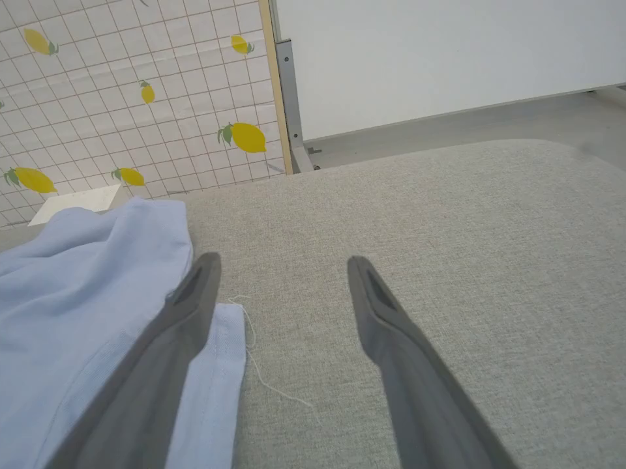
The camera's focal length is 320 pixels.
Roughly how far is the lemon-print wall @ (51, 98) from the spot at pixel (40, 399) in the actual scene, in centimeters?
approx. 70.4 cm
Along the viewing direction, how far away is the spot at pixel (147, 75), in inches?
approx. 24.4 in
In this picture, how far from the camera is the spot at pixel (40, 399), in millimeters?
approx. 171 mm
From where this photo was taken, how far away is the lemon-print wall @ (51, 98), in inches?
approx. 23.9 in
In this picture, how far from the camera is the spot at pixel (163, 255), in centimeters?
approx. 24.7 cm
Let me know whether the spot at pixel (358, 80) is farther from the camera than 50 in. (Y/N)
N
